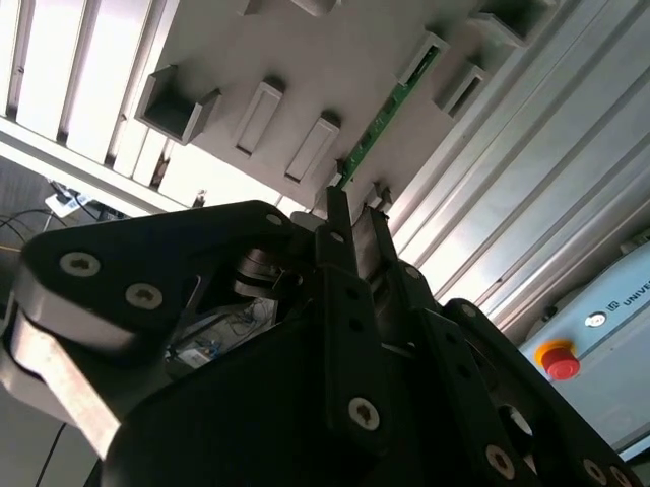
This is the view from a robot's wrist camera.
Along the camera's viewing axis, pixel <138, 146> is 0.327 m out.
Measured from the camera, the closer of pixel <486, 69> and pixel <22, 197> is pixel <486, 69>.
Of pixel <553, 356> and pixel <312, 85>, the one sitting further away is pixel <553, 356>.
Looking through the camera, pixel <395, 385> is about 0.087 m away.
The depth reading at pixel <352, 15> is 0.264 m.
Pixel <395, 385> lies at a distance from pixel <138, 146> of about 0.312 m.
